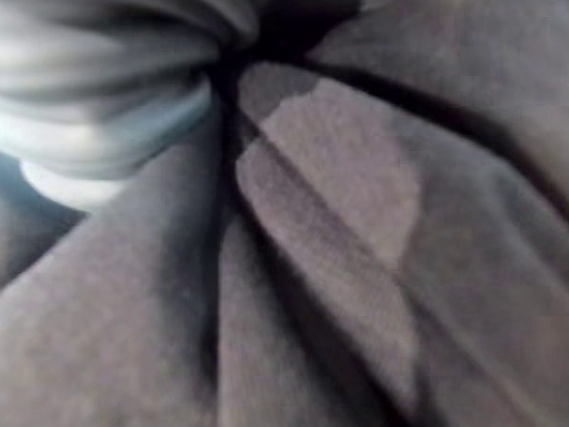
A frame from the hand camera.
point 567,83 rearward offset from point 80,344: 3.4 cm.
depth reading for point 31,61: 4.0 cm.
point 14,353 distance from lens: 3.2 cm.
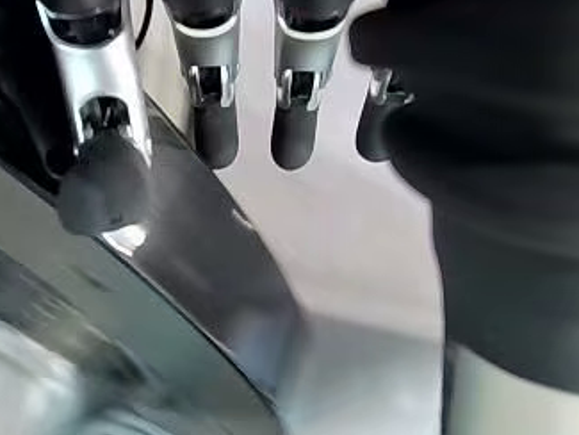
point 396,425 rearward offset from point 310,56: 18.7 cm.
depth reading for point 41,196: 12.9 cm.
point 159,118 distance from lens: 16.5 cm.
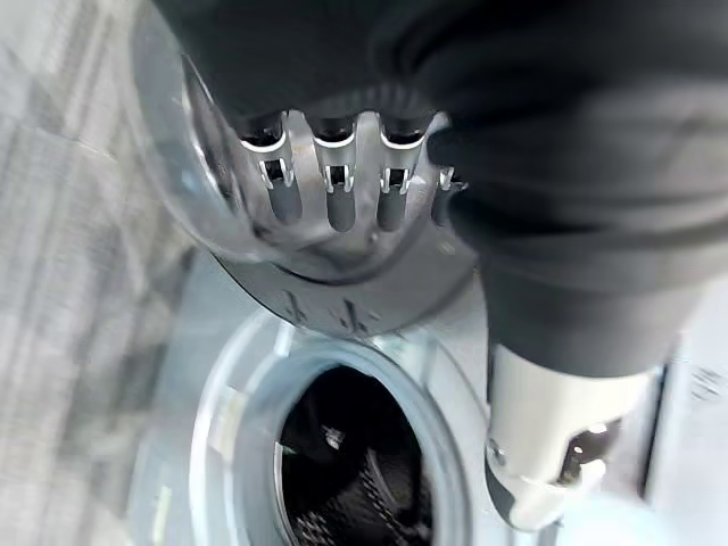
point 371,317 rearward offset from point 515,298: 28.1 cm.
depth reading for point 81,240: 51.8 cm.
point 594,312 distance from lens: 5.9 cm.
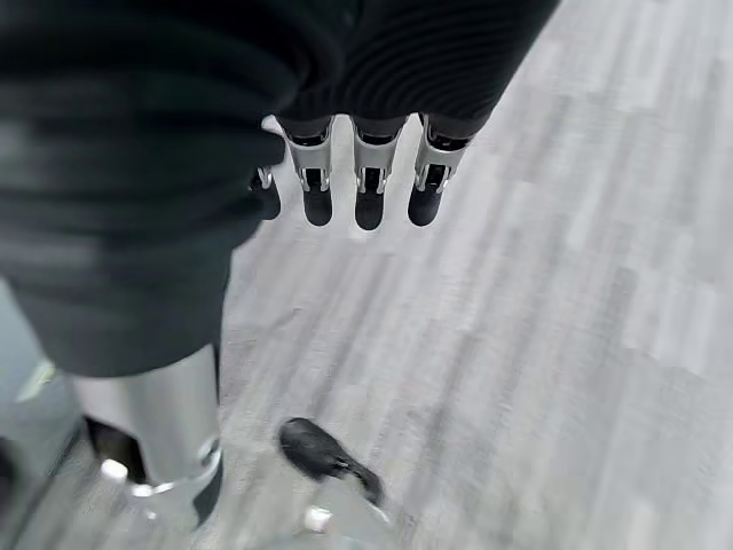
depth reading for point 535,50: 71.8 cm.
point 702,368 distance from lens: 55.0 cm.
